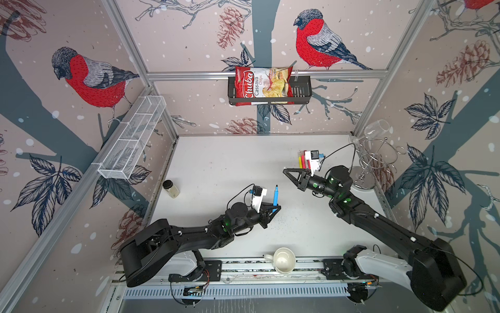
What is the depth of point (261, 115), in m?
1.176
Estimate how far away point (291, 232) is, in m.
0.847
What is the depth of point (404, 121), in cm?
83.8
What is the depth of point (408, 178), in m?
0.832
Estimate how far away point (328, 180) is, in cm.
61.8
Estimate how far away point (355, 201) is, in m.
0.604
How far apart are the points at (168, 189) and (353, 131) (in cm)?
116.5
